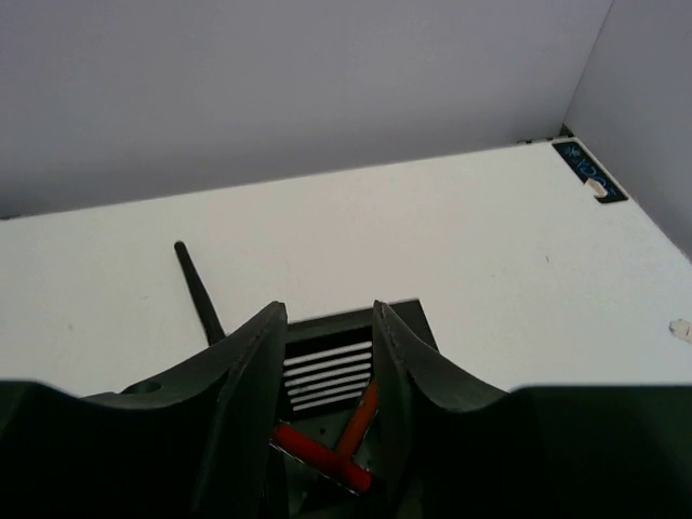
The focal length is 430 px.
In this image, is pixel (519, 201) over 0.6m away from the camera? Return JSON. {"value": false}
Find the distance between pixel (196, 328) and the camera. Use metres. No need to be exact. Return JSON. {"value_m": 0.36}
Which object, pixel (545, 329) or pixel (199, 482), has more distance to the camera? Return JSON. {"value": "pixel (545, 329)"}
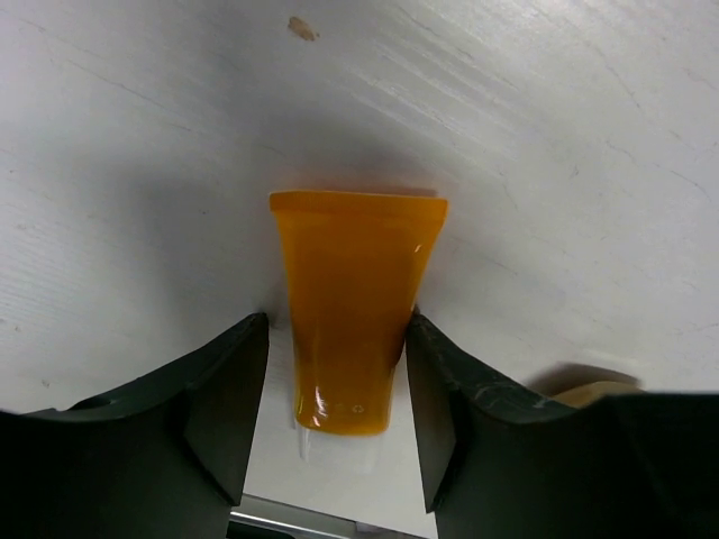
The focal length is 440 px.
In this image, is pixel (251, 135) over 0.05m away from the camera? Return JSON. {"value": true}
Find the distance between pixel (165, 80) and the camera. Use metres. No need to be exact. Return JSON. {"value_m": 0.10}
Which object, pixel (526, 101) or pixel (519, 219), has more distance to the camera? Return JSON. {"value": "pixel (519, 219)"}
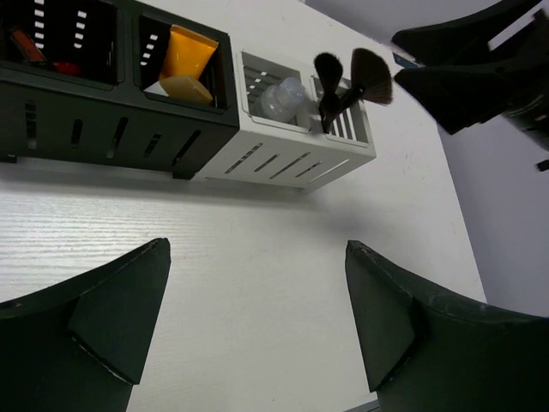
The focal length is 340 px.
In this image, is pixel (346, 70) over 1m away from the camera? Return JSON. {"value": false}
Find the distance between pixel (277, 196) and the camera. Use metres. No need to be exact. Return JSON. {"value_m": 0.47}
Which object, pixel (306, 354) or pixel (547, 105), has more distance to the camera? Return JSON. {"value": "pixel (306, 354)"}
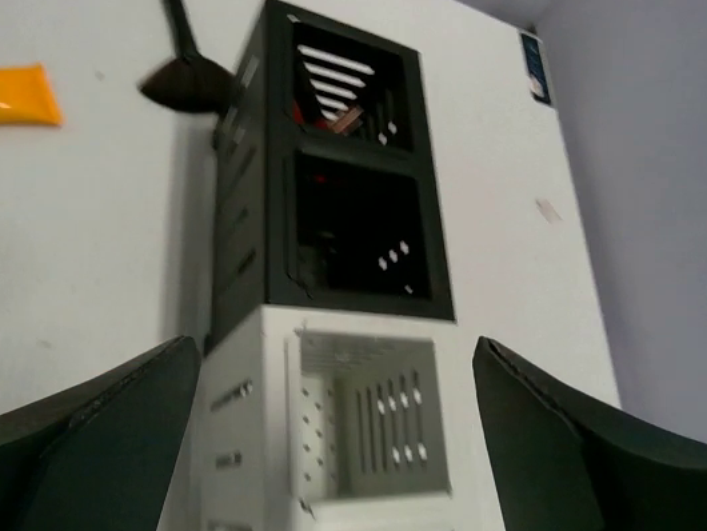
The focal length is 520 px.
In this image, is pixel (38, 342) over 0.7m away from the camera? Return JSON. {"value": false}
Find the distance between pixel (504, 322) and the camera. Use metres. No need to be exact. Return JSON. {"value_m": 0.47}
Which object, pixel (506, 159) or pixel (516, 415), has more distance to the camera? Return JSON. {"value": "pixel (506, 159)"}
